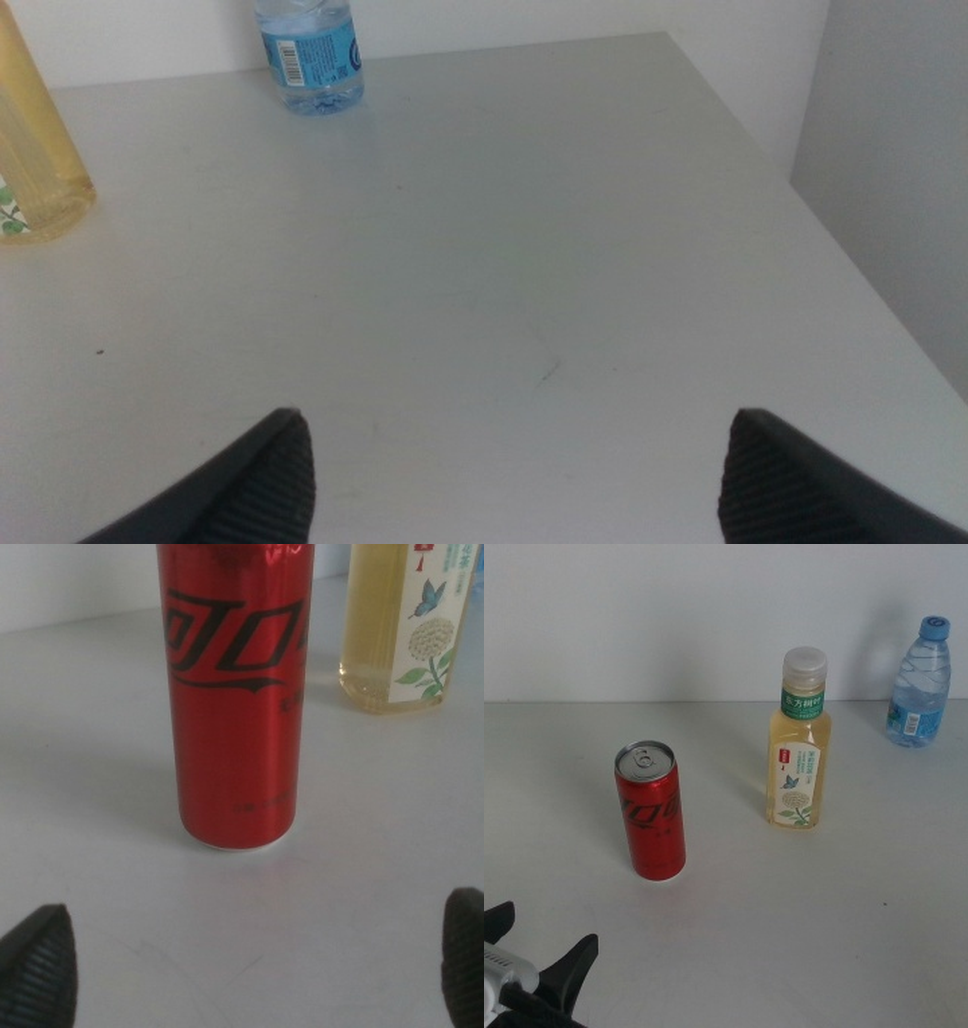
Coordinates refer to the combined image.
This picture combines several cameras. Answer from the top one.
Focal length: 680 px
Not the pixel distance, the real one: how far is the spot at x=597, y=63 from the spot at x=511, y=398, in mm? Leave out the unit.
370

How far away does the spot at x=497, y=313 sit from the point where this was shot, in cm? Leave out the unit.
33.1

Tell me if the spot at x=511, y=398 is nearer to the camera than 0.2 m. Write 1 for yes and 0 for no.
0

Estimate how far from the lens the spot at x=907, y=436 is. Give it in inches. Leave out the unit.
10.2

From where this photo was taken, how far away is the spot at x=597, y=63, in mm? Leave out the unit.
568

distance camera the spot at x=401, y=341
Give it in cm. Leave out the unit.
32.1

